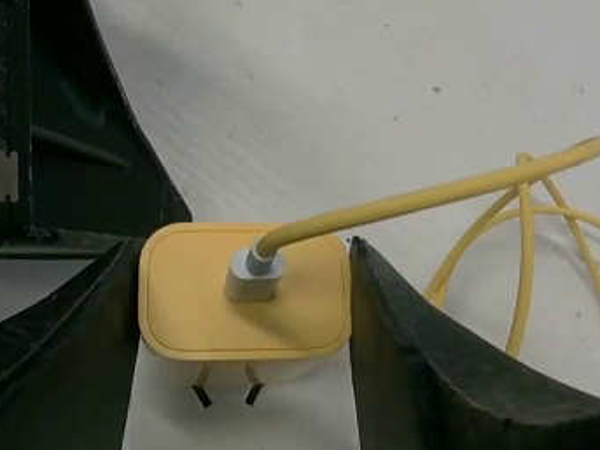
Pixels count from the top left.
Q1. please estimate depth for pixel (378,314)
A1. The distance between the lens and pixel (378,314) is 107 mm.

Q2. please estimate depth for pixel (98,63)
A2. The distance between the lens and pixel (98,63) is 168 mm.

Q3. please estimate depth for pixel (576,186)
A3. The distance between the lens and pixel (576,186) is 272 mm.

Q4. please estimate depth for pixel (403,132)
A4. The distance between the lens and pixel (403,132) is 265 mm.

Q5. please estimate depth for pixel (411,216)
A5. The distance between the lens and pixel (411,216) is 256 mm.

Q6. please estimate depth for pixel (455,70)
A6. The distance between the lens and pixel (455,70) is 277 mm.

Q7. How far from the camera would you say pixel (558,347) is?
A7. The camera depth at pixel (558,347) is 253 mm.

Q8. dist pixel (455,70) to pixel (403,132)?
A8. Straight-line distance, pixel (455,70) to pixel (403,132): 37 mm.

